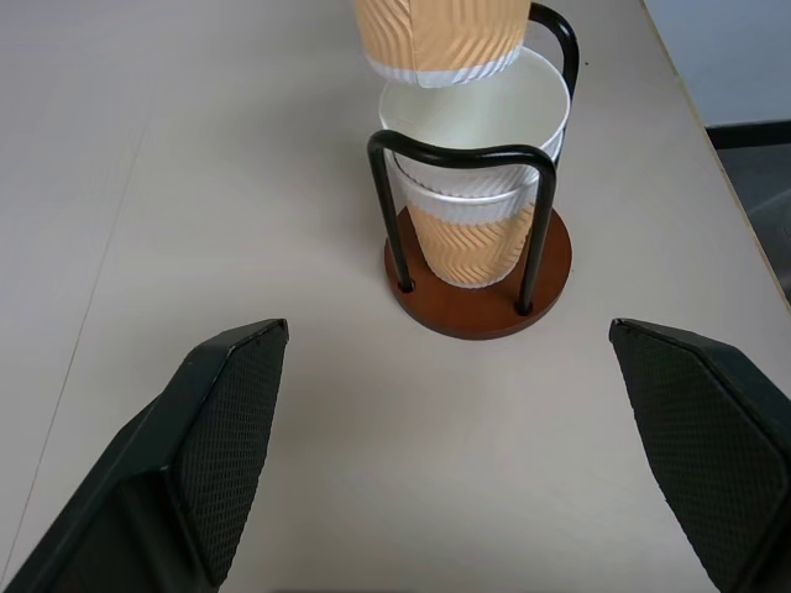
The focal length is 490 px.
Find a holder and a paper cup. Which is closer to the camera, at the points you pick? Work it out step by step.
Holder: pixel (482, 314), depth ≈ 26.0 cm
Paper cup: pixel (433, 43), depth ≈ 13.5 cm
Compare the depths: 13.5 < 26.0
Answer: paper cup
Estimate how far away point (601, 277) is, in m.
0.269
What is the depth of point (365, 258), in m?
0.291
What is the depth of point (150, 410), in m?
0.068
